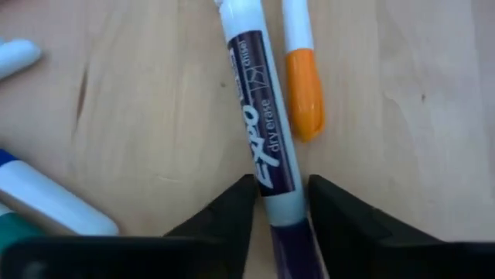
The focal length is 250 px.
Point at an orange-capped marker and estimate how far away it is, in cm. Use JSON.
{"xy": [304, 85], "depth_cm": 9.1}
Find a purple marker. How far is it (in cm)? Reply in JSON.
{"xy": [259, 116], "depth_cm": 8.4}
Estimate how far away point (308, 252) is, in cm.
8.5
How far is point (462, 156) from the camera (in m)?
0.102
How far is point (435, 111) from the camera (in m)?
0.103
